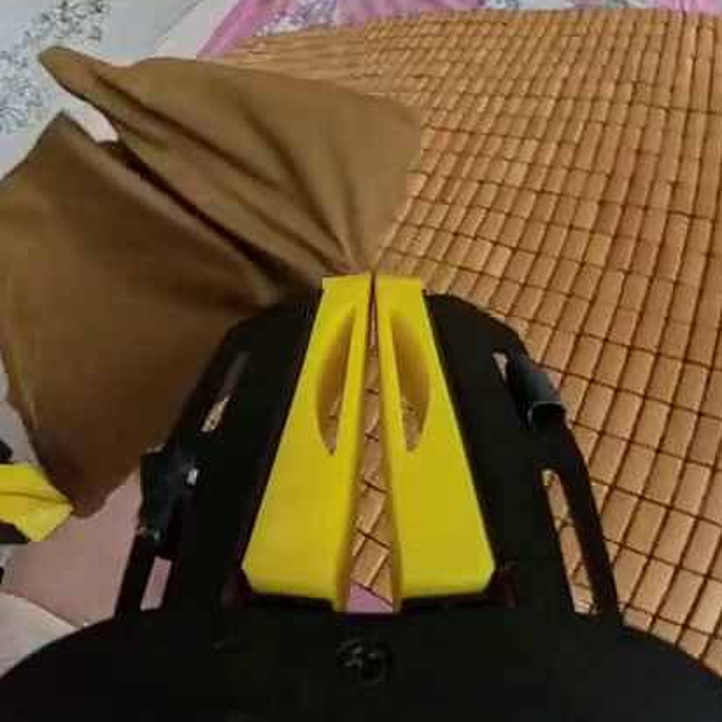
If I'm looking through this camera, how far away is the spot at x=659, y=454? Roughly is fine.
14 inches from the camera.
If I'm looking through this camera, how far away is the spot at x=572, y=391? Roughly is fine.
16 inches from the camera.
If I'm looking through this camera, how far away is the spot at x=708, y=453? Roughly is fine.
13 inches from the camera.
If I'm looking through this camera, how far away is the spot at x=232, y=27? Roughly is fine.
47 inches from the camera.
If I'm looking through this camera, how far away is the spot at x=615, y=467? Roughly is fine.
15 inches from the camera.
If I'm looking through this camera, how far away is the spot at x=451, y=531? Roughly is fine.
3 inches from the camera.
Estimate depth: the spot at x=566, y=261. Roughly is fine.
It's about 18 inches away.
